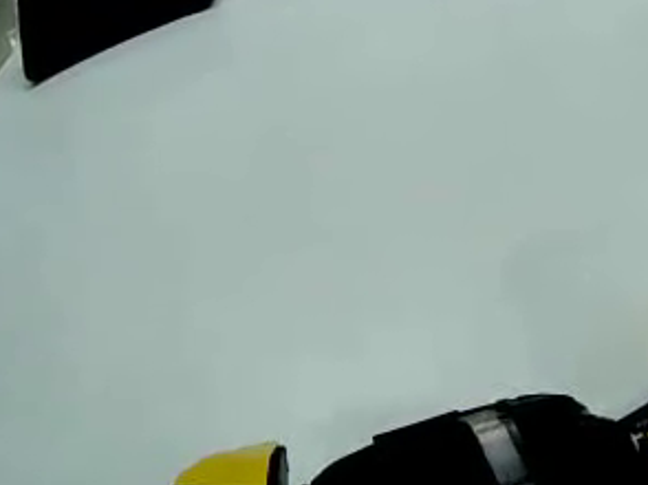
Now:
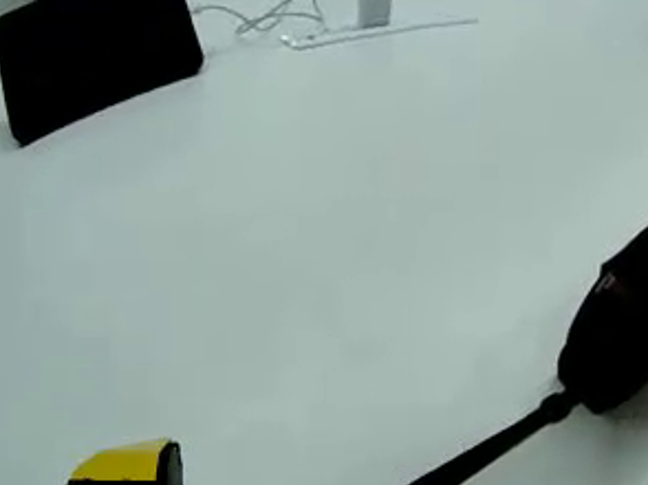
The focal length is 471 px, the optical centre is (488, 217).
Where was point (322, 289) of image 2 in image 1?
[164, 303]
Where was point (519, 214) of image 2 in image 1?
[457, 243]
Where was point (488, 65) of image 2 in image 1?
[554, 8]
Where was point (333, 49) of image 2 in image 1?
out of view
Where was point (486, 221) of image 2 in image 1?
[399, 247]
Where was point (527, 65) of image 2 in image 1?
[611, 13]
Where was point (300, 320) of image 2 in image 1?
[130, 334]
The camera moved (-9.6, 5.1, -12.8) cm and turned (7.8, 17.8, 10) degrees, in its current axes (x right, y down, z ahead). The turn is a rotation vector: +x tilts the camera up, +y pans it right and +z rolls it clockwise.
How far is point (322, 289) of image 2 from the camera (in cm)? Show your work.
Same point in image 1: (164, 303)
Lens distortion: too large to triangulate
Depth by eye ≈ 24.6 cm
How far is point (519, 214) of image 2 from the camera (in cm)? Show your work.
Same point in image 1: (457, 243)
Lens distortion: small
Without the rotation = (457, 243) rotated by (-7.8, -17.8, -10) degrees = (312, 332)
Parallax in x = 312 - 519 = -207 px
Pixels from centre = 312 - 488 = -176 px
Depth = (focal length × move right - pixels from centre × move ahead) / parallax = (471 × (-9.6) - (-176) × (-12.8)) / (-207) = (-4521.6 - 2252.8) / (-207) = -6774.4 / (-207) = 32.7 cm
